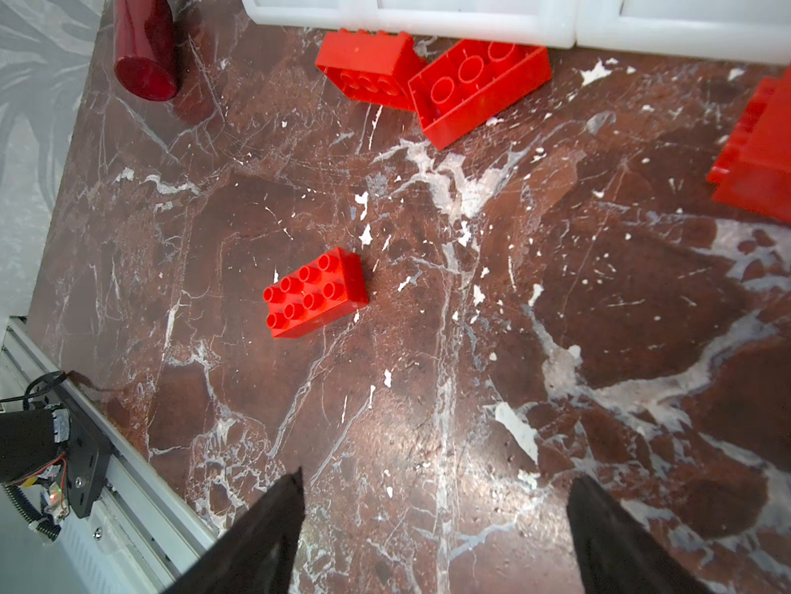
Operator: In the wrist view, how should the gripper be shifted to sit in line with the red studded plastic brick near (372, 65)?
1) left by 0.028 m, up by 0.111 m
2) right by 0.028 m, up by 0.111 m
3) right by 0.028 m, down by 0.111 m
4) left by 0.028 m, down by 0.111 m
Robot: 1)
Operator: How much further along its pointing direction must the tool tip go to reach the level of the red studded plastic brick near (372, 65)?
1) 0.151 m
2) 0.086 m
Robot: 1)
